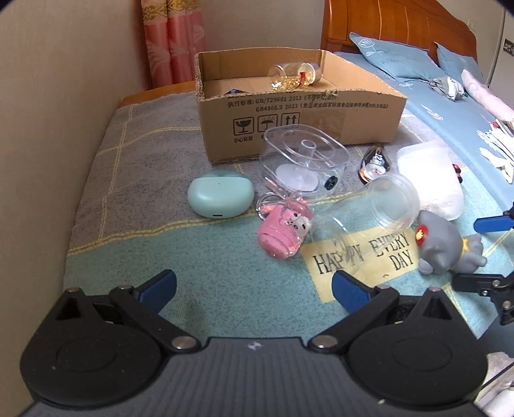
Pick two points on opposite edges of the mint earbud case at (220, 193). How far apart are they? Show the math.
Real size ~ 6.0 cm
Endpoints: (187, 193), (254, 193)
Size in pixels = 254 - 187 = 67 px
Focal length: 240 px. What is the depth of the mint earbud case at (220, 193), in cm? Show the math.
Depth = focal length * real size / size in pixels = 240 * 6.0 / 67 = 21.5 cm
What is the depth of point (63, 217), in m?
0.194
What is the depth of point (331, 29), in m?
0.988
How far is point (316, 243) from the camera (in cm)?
19.7
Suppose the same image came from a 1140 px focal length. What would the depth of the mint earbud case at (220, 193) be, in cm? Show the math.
Depth = focal length * real size / size in pixels = 1140 * 6.0 / 67 = 102.1 cm
